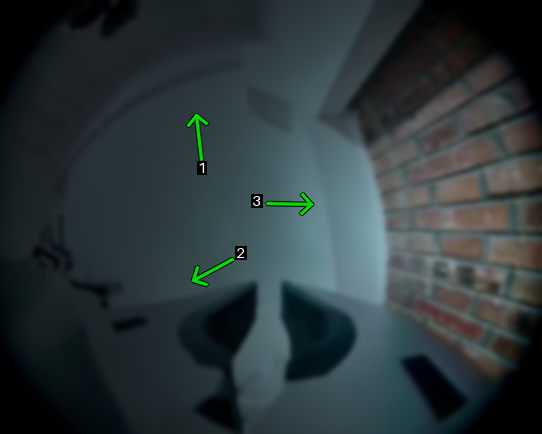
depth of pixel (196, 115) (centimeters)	48.8
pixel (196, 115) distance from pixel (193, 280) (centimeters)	78.4
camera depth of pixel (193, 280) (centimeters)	45.5
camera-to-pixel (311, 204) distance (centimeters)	43.1
